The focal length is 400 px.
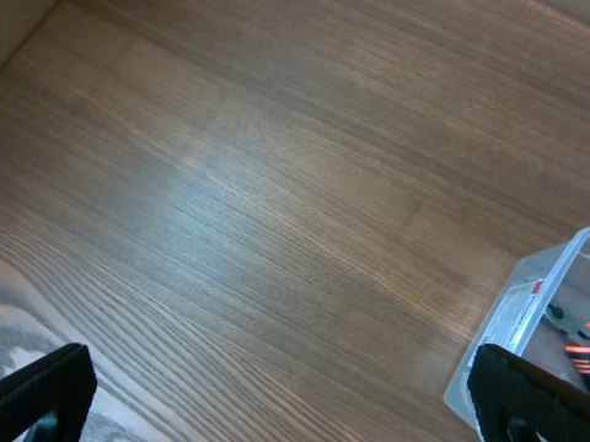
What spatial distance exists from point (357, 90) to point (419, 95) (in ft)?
0.222

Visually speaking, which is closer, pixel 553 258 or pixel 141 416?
pixel 553 258

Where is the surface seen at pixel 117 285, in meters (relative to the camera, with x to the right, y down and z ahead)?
(-0.172, 0.063, 0.382)

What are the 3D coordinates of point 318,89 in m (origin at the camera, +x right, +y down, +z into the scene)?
(0.026, -0.143, 0.433)

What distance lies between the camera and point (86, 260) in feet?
1.270

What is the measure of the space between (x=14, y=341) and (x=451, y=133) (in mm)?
482

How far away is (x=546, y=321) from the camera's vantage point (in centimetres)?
37.4

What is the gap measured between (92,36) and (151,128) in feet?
0.458

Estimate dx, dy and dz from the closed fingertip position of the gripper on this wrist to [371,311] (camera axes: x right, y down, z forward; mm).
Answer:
(76, 51, 283)

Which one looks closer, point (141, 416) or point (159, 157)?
point (141, 416)

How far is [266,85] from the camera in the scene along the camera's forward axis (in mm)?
434

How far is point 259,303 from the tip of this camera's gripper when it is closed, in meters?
0.289

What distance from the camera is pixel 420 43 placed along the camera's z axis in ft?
1.470

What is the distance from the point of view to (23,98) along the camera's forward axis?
42.8 cm

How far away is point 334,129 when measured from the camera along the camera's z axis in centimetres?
42.2

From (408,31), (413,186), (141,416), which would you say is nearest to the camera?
(141,416)

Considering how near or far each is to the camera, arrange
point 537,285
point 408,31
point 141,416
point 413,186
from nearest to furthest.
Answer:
point 537,285 < point 141,416 < point 413,186 < point 408,31

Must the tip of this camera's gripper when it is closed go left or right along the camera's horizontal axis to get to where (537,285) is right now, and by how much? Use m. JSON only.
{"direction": "right", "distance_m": 0.182}

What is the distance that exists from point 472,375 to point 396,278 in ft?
0.967

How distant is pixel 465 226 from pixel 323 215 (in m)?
0.140

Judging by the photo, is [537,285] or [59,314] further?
[59,314]

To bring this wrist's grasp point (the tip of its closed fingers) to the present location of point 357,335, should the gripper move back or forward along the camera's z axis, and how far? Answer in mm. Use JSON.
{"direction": "forward", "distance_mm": 278}

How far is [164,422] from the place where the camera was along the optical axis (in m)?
0.354

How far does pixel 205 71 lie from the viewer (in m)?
0.437

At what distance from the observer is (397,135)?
42.1cm

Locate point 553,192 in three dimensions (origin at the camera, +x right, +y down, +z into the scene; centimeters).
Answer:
(26.2, -2.9, 40.8)

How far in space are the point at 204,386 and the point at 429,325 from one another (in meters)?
0.216
